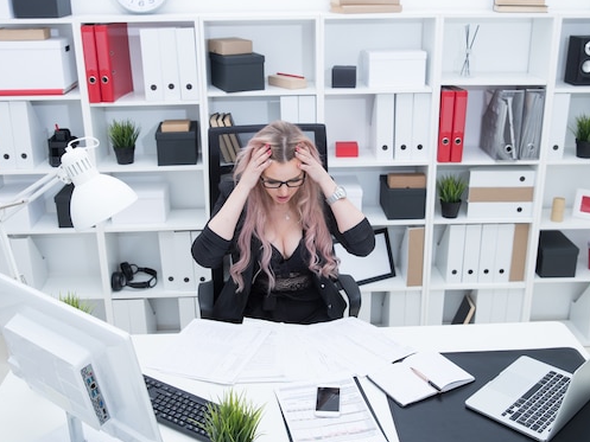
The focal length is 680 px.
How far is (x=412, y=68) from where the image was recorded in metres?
3.34

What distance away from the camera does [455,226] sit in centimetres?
360

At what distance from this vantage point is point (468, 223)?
3.56 m

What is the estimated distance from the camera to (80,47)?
10.5ft

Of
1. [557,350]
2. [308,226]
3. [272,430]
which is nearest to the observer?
[272,430]

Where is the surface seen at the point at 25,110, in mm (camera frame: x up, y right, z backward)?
(542, -1322, -3317)

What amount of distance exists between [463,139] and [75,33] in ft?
6.56

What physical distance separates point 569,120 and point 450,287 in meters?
1.13

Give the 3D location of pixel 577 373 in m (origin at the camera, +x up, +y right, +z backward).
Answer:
(-0.37, 0.69, -1.65)

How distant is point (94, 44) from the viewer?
10.5ft

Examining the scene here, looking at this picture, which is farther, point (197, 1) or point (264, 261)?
point (197, 1)

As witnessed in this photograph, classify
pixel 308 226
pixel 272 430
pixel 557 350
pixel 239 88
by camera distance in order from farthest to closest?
1. pixel 239 88
2. pixel 308 226
3. pixel 557 350
4. pixel 272 430

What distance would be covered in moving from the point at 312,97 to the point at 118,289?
149 cm

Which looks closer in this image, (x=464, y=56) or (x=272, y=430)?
(x=272, y=430)

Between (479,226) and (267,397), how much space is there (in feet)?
6.69

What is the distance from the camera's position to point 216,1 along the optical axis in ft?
11.3

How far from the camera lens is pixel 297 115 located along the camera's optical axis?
3.36 m

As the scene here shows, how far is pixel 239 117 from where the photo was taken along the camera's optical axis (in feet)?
11.9

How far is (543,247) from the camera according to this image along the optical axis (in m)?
3.68

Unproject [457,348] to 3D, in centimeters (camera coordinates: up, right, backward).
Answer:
(-41, 52, -215)

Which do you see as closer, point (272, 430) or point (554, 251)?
point (272, 430)

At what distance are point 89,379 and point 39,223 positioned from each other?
2.35m

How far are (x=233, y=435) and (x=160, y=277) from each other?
2.33 metres
